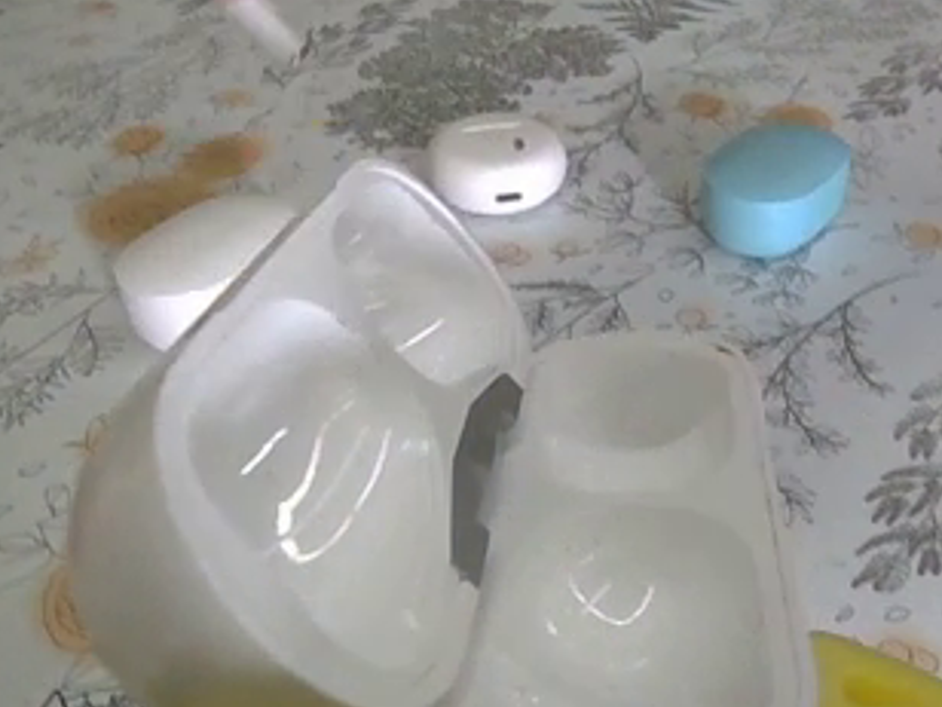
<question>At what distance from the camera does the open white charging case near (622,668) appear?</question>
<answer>60 millimeters.</answer>
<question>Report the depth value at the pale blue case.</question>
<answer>384 millimeters.</answer>
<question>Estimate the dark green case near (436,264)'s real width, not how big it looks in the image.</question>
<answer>Not in this picture.</answer>
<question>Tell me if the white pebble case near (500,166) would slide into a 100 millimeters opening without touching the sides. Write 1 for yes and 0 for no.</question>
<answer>1</answer>
